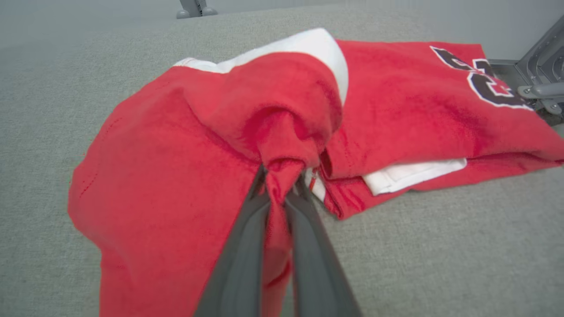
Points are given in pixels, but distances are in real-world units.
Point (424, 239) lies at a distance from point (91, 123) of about 12 inches.
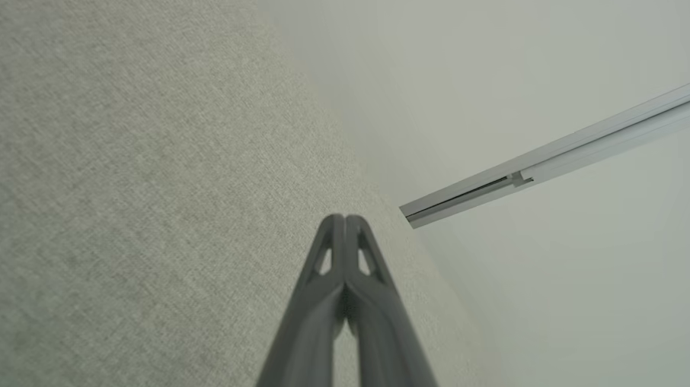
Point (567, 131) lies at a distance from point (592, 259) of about 11 inches.
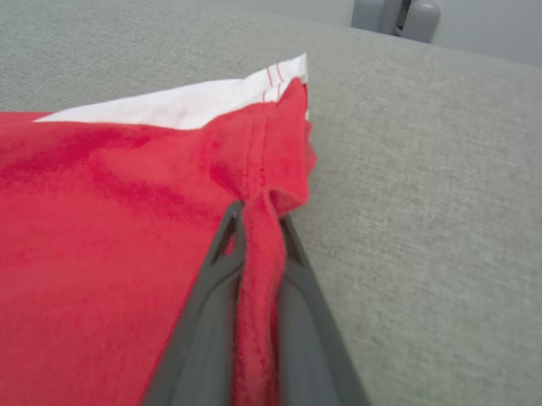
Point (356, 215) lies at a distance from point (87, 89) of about 6 inches.
